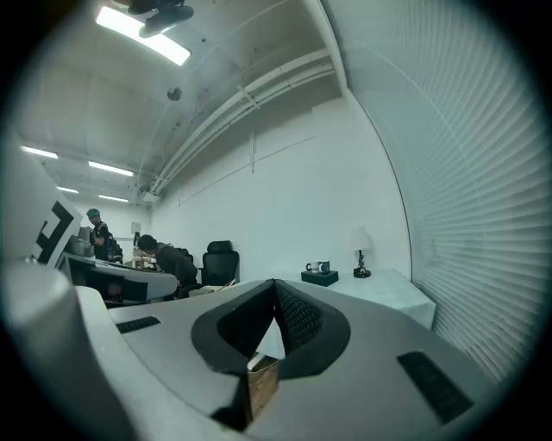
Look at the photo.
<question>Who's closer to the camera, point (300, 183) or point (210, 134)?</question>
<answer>point (300, 183)</answer>
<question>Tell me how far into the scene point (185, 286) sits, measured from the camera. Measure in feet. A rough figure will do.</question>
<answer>4 ft</answer>
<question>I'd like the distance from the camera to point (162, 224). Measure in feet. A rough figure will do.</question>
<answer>11 ft</answer>
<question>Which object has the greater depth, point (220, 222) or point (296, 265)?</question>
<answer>point (220, 222)</answer>
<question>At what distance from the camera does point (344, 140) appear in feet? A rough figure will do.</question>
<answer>3 ft</answer>
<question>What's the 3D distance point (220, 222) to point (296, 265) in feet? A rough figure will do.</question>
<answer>4 ft</answer>
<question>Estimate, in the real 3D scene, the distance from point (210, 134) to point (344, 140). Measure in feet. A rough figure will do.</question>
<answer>6 ft</answer>
